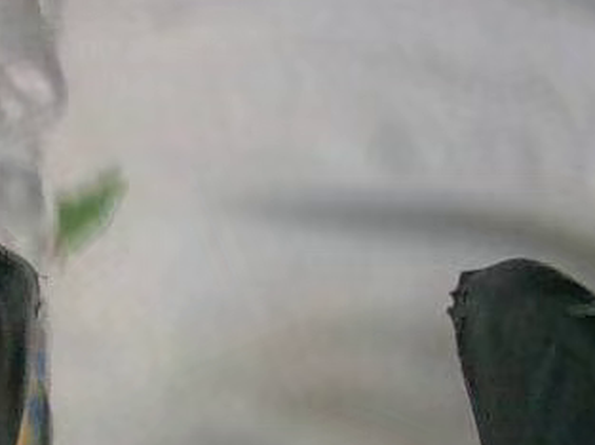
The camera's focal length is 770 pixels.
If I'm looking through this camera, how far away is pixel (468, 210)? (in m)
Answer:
0.214 meters
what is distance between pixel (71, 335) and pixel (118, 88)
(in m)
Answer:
0.118 meters
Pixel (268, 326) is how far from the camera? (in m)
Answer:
0.218 meters
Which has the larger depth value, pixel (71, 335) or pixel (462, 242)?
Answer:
Pixel (71, 335)
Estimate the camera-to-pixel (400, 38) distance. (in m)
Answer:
0.261 meters
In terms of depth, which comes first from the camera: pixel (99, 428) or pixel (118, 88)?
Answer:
Pixel (99, 428)
